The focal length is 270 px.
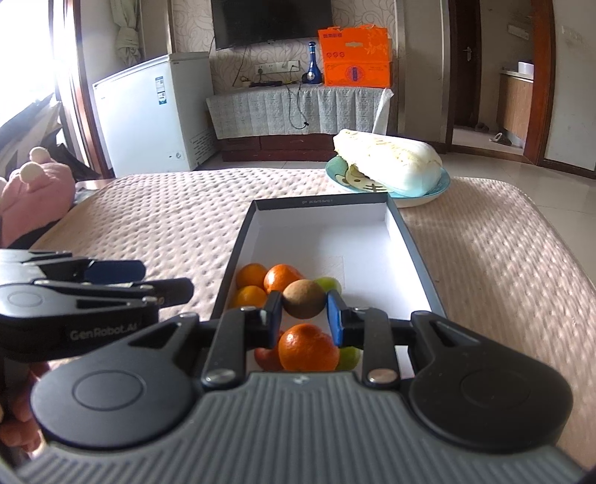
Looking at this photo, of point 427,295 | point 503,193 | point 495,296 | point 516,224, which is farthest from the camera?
point 503,193

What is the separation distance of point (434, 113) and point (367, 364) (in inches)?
85.62

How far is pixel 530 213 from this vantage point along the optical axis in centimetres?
34.3

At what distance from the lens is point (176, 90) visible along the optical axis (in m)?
1.51

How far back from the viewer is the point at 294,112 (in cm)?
164.4

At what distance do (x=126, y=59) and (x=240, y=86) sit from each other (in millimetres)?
1179

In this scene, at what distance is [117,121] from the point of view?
1642 mm

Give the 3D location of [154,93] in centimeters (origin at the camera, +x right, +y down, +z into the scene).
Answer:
(-98.5, -90.2, 149.2)

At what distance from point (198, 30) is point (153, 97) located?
828 mm

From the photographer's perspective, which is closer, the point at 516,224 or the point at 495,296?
the point at 495,296

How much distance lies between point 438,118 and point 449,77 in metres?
0.34

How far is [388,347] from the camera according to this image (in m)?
0.07

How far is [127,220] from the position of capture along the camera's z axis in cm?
41.7

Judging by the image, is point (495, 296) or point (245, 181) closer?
point (495, 296)

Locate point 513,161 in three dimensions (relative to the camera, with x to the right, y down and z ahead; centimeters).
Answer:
(192.3, -61.6, 192.2)

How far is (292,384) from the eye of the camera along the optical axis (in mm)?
53

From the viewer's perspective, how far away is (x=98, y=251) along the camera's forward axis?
0.35 meters

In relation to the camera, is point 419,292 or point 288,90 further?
point 288,90

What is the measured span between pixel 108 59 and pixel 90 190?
2086 millimetres

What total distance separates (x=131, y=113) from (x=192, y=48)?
0.81m

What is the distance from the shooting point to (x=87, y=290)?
0.344ft

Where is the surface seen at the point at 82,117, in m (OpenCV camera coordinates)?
(-1.862, -0.942, 1.644)

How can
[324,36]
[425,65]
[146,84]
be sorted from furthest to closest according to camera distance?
[425,65], [146,84], [324,36]
